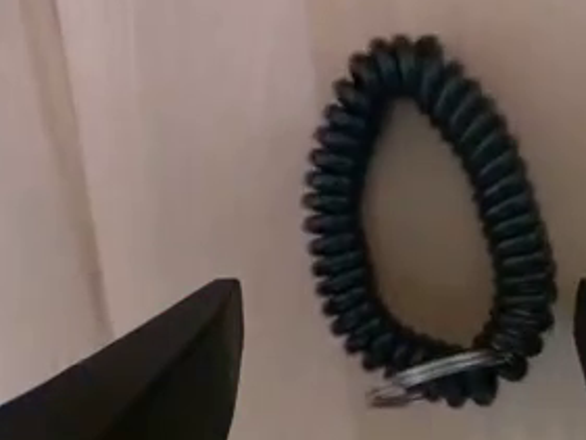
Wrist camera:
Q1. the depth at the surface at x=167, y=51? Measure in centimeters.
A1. 11.9 cm

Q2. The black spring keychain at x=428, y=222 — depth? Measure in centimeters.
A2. 11.3 cm

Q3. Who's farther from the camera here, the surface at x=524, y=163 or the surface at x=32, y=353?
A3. the surface at x=32, y=353

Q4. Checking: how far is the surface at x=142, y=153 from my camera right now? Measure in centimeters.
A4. 12.5 cm

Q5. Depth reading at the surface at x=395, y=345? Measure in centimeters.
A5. 11.1 cm

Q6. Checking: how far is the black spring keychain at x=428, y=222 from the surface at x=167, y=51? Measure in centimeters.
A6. 5.4 cm

